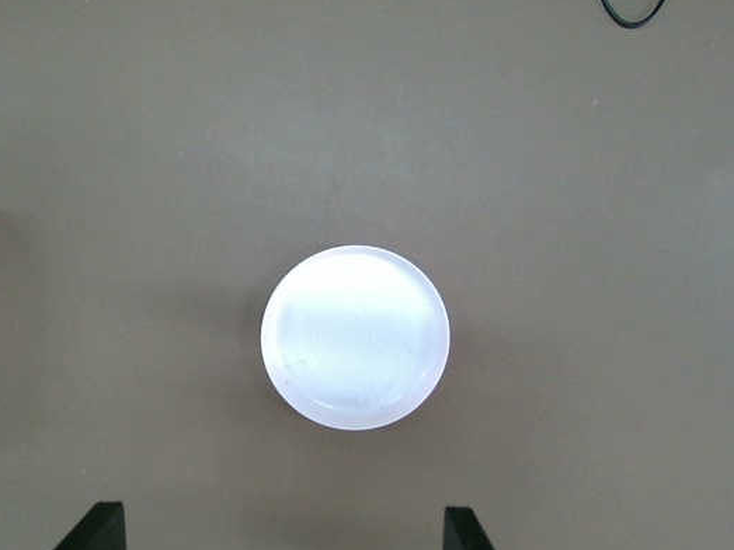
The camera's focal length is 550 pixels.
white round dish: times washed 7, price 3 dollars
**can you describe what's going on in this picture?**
a round white dish sits on a plain grayish-brown surface, seen from above. two dark gripper fingertips poke in at the bottom edge, and a bit of thin dark cable curves in at the top right.

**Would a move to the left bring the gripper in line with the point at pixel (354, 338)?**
No.

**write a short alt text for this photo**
a white round dish on a plain gray-brown surface, viewed from above by a gripper camera.

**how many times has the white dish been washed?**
7 times

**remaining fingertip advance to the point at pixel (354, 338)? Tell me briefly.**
Around 387 millimetres forward.

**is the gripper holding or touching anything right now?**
no, nothing

